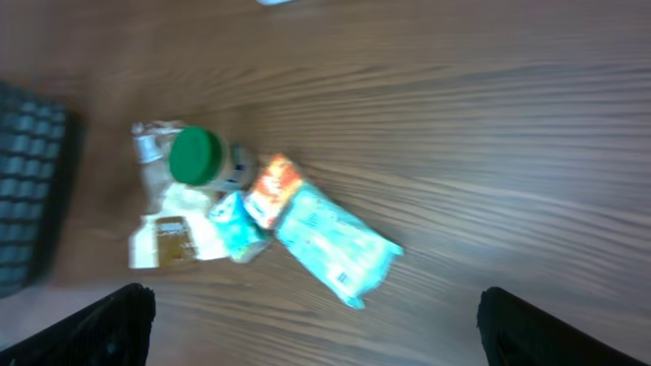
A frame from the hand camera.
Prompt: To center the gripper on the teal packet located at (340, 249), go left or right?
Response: right

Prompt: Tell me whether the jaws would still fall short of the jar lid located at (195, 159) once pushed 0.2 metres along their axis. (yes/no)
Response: yes

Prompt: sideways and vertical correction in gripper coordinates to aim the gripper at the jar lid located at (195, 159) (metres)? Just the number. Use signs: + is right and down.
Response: -0.140, 0.056

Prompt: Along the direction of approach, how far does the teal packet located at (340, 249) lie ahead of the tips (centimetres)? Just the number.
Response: 20.3

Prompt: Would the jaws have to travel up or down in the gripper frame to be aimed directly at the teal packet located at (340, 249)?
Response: down

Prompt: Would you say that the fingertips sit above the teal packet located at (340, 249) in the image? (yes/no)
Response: no

